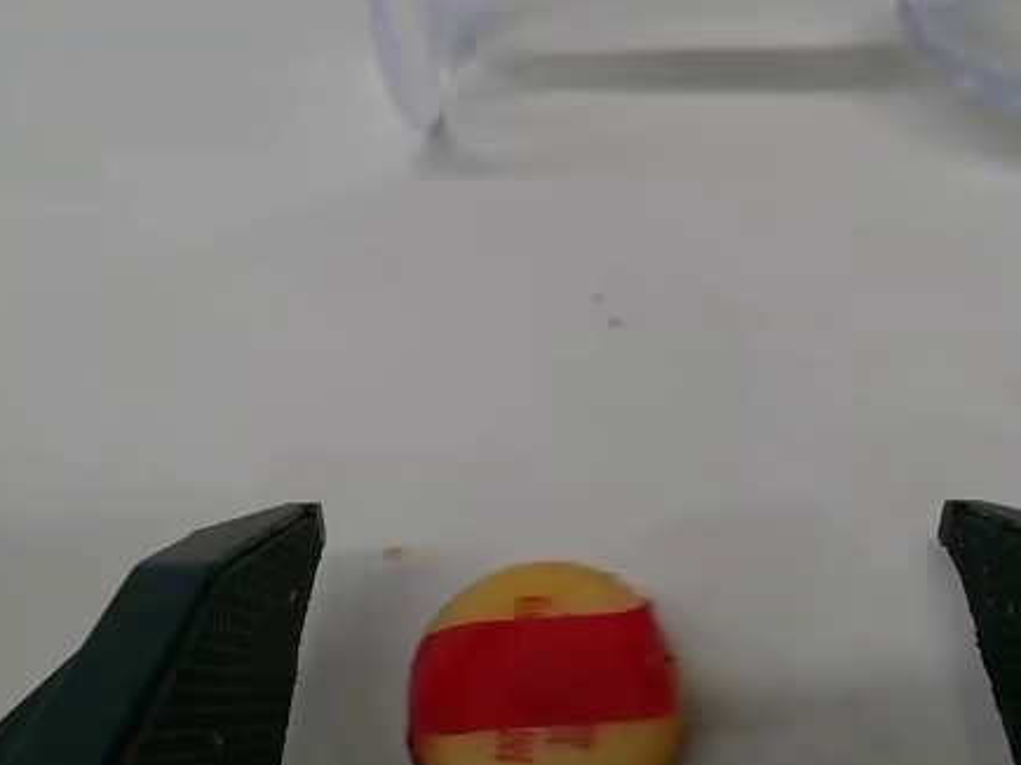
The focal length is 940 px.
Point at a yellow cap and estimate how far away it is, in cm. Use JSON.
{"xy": [555, 655], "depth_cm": 9.1}
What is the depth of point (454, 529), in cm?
11.2
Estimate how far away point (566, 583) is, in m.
0.097
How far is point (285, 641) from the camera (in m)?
0.084
